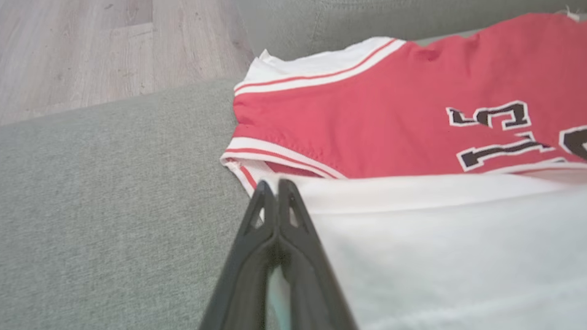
Input: Camera distance of point <162, 81>? Tell me briefly.
Output: The estimated depth of point <162, 81> from the camera is 76 cm.
Input: What's nearer the camera in this picture, the floor at <37, 22> or point <204, 220>? Tell me briefly.
Output: Between the floor at <37, 22> and point <204, 220>, the lens is nearest to point <204, 220>.
Input: Could you estimate how far point <112, 296> is from the camera? Tell me briefly.
Output: The distance from the camera to point <112, 296> is 14 cm.
Input: Please report the distance between the lens and point <549, 148>. Tell me briefly.
Output: In this image, the depth of point <549, 148> is roughly 19 cm.
Input: Under 70 cm from the camera, point <147, 20>?
Output: No.
